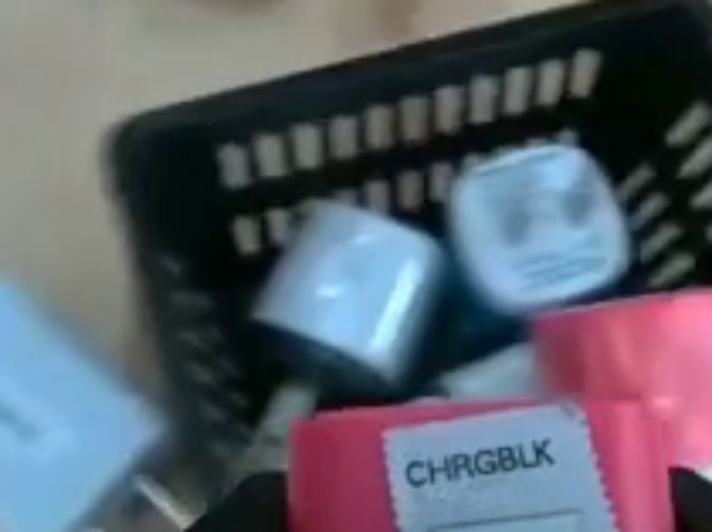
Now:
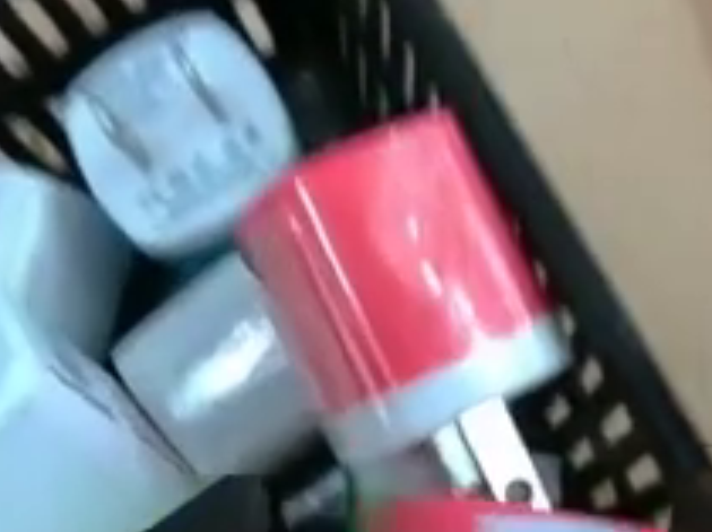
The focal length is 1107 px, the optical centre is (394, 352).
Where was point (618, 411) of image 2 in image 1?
out of view
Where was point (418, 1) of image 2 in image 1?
out of view
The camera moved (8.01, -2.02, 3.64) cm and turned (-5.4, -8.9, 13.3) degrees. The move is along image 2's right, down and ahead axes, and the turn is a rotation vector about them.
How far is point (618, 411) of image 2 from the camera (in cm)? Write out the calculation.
Match in image 1: out of view, so can't triangulate
Depth by eye ≈ 13.4 cm
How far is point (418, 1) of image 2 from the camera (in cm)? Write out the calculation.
Match in image 1: out of view, so can't triangulate
Depth by eye ≈ 13.6 cm
